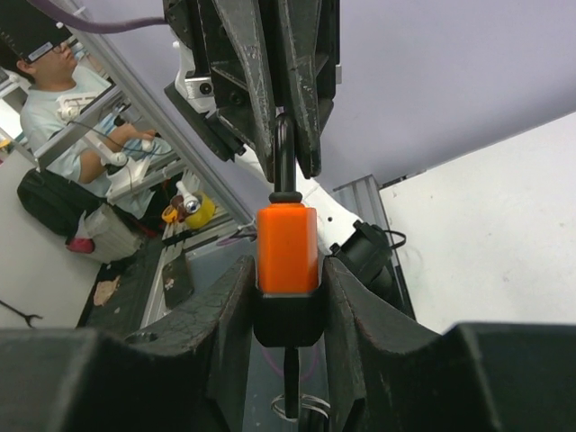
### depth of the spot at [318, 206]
About 0.536m.

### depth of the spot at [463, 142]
About 0.784m.

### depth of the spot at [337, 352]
About 0.087m.

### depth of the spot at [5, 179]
About 2.380m.

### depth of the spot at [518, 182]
About 0.648m.

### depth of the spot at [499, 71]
About 0.683m.

